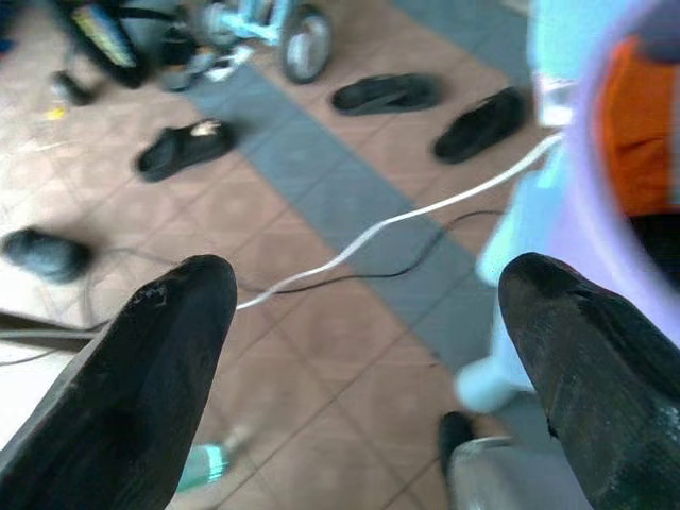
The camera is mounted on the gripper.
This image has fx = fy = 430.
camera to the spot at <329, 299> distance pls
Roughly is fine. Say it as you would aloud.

Eighty-nine centimetres

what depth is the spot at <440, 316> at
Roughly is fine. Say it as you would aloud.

Eighty-four centimetres

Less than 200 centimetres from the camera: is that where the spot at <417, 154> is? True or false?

True

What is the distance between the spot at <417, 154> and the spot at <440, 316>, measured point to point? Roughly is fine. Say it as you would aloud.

Thirty-six centimetres

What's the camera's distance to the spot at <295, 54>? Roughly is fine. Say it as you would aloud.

Ninety-seven centimetres

